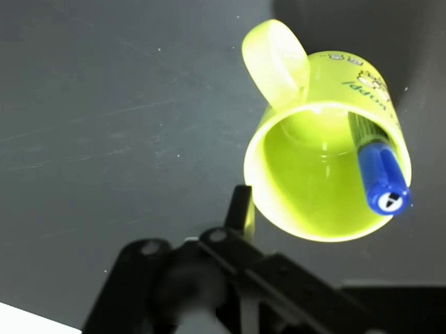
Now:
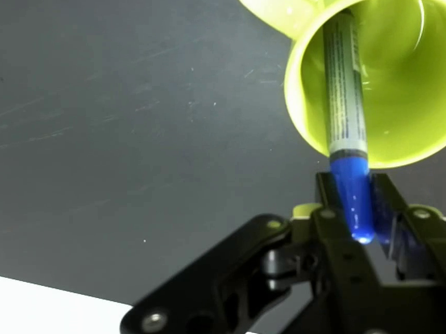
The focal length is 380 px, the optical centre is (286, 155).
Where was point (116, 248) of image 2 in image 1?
[78, 275]
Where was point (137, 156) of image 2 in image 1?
[106, 193]
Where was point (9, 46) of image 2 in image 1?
[4, 87]
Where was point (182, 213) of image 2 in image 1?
hidden
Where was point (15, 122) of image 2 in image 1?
[0, 151]
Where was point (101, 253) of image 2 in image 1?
[64, 278]
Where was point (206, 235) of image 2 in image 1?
hidden
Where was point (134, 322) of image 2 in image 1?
on the gripper
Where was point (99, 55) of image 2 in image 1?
[82, 104]
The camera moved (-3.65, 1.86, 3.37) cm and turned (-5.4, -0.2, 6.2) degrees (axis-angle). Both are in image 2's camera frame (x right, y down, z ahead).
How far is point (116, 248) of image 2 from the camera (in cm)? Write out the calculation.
Match in image 1: (78, 275)
Lens distortion: small
With the camera's turn undone = (78, 275) rotated by (5.4, 0.2, -6.2) degrees = (97, 257)
Disparity in x = 97 − 116 = -19 px
Pixels from centre = 97 − 286 = -189 px
Depth = (focal length × move right − pixels from centre × move ahead) ÷ disparity = (380 × (-3.65) − (-189) × 3.37) ÷ (-19) = (-1387 − (-636.93)) ÷ (-19) = -750.07 ÷ (-19) = 39.5 cm
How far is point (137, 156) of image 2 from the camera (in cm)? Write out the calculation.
Match in image 1: (106, 193)
Lens distortion: small
With the camera's turn undone = (106, 193) rotated by (5.4, 0.2, -6.2) degrees = (112, 176)
Disparity in x = 112 − 137 = -25 px
Pixels from centre = 112 − 286 = -174 px
Depth = (focal length × move right − pixels from centre × move ahead) ÷ disparity = (380 × (-3.65) − (-174) × 3.37) ÷ (-25) = (-1387 − (-586.38)) ÷ (-25) = -800.62 ÷ (-25) = 32.0 cm
